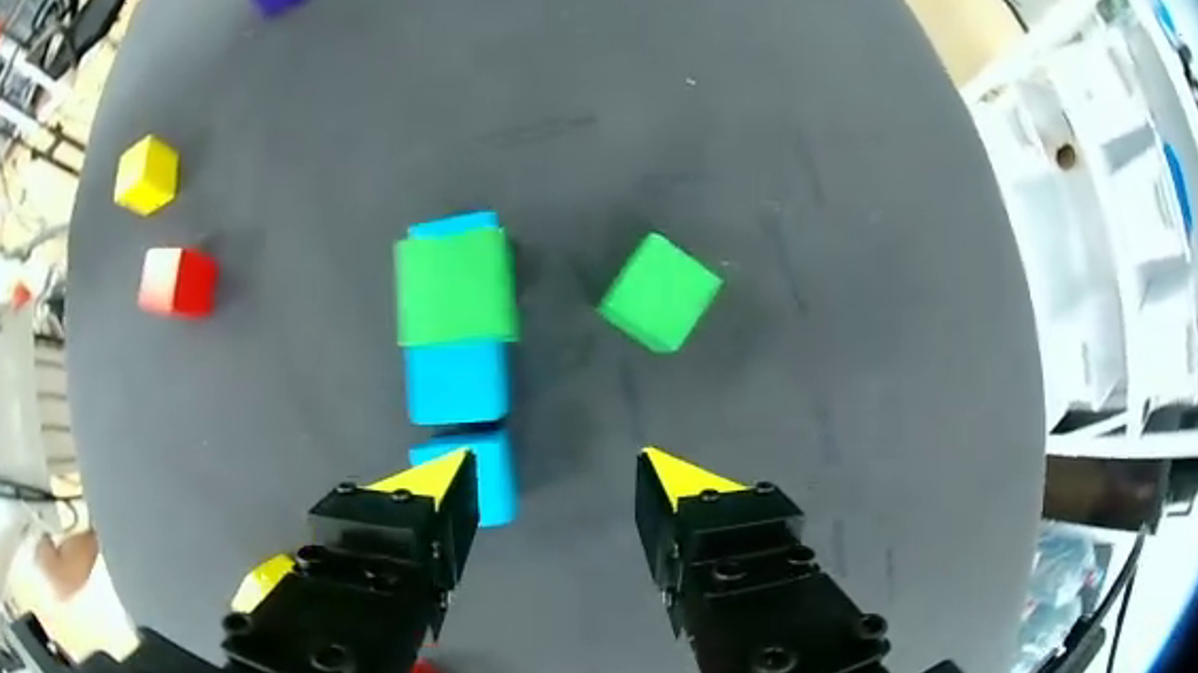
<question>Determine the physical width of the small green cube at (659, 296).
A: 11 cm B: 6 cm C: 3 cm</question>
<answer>C</answer>
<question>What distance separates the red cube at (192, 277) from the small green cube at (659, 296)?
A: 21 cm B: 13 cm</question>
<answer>A</answer>
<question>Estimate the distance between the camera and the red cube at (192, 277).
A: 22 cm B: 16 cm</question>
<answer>B</answer>
